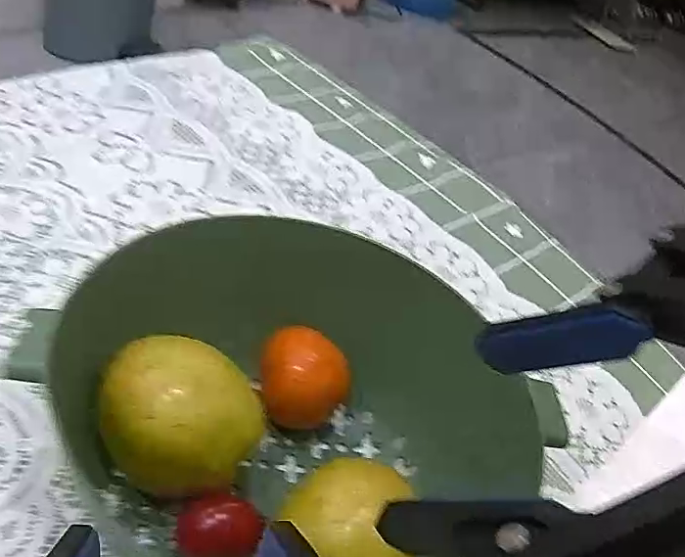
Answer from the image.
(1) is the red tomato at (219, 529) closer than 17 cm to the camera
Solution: no
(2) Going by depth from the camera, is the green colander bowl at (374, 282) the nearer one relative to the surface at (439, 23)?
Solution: yes
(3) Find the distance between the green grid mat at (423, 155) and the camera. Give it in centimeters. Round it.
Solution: 63
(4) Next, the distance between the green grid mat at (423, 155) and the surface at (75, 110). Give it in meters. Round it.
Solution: 0.29
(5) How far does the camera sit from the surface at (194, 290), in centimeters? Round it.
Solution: 33
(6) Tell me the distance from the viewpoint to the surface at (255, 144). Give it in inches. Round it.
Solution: 22
